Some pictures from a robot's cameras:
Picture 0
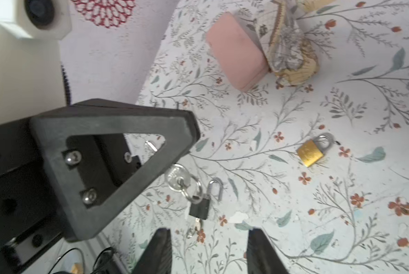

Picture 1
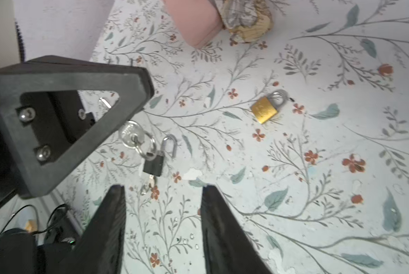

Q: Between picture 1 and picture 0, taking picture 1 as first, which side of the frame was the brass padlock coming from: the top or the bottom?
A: the top
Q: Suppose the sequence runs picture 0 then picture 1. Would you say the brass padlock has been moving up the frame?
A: yes
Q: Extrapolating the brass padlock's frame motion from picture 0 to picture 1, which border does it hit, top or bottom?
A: top
